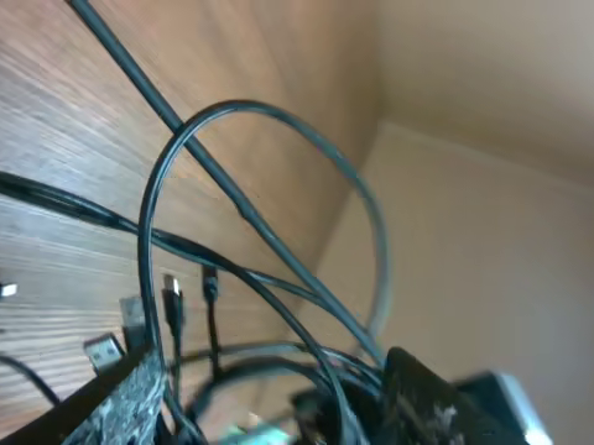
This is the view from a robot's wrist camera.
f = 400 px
**Question:** Which one is less deep in the scene, the spot at pixel 145,119 or the spot at pixel 405,373?
**Answer:** spot at pixel 405,373

**Question:** how much further is the spot at pixel 546,172 than the spot at pixel 170,50 from the cam
(Unit: metres) Just the number.
**Answer:** 0.640

**Question:** Which is nearer in depth, the spot at pixel 558,179 or the spot at pixel 102,66?
**Answer:** spot at pixel 102,66

**Question:** How far would I have to move to get from the spot at pixel 102,66 to the spot at pixel 546,172 in a straight line (metres)? Just the number.
**Answer:** 0.962

**Question:** depth of the spot at pixel 71,27
(Unit: metres) Just the number.
**Answer:** 0.208

